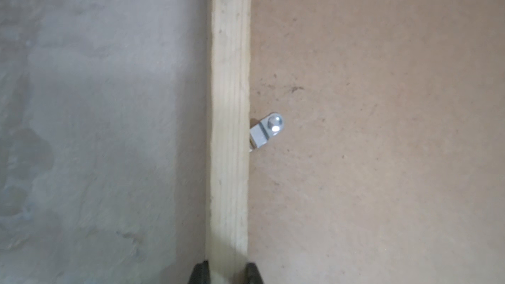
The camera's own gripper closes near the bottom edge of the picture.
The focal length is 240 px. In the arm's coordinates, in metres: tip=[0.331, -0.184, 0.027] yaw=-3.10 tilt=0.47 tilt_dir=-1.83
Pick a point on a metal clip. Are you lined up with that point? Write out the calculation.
Metal clip: pixel (270, 126)
Going straight down, the gripper lands at: (223, 279)
Error right in the picture ≈ 0.022 m
Error up in the picture ≈ 0.057 m
Picture right, in the arm's axes = (cos(yaw), sin(yaw)) = (cos(-3.10), sin(-3.10)) = (-0.999, -0.042)
Picture up, in the arm's axes = (-sin(yaw), cos(yaw)) = (0.042, -0.999)
Move = error right × picture right + error up × picture up = 0.022 × (-0.999, -0.042) + 0.057 × (0.042, -0.999) = (-0.020, -0.058) m
New position = tip + move = (0.331, -0.184) + (-0.020, -0.058) = (0.311, -0.242) m
Length of the move = √((-0.020)² + (-0.058)²) = 0.061 m
Lined up (within 0.02 m)? 0.061 ≥ 0.02, so no
